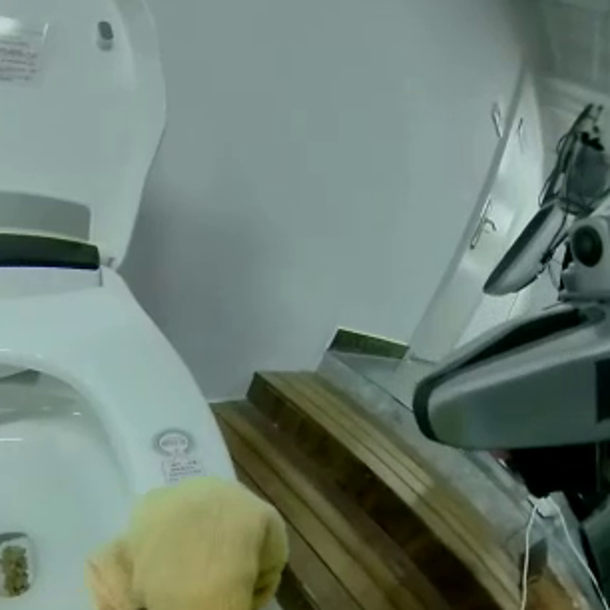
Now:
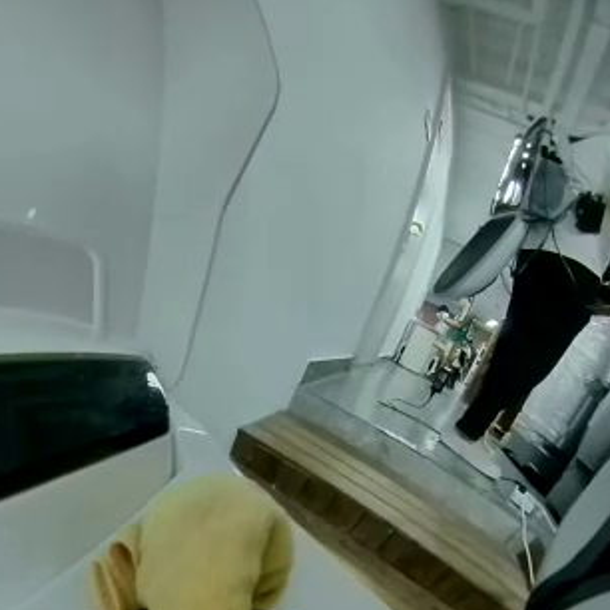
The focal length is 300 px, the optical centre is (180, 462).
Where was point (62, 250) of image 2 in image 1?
[75, 206]
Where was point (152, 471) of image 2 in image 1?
[83, 278]
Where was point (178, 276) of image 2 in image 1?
[123, 215]
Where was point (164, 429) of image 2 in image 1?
[93, 266]
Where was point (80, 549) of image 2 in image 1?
[47, 290]
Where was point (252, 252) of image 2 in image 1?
[259, 217]
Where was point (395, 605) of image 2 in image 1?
[356, 542]
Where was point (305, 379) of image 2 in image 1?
[336, 346]
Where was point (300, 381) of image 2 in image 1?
[329, 346]
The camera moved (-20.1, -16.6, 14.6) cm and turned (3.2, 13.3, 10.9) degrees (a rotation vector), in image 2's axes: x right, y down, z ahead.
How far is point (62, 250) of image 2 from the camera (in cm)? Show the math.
Match in image 1: (75, 206)
Lens distortion: too large to triangulate
Depth by eye ~ 13.5 cm
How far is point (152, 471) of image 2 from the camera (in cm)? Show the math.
Match in image 1: (83, 278)
Lens distortion: too large to triangulate
Depth by eye ~ 12.9 cm
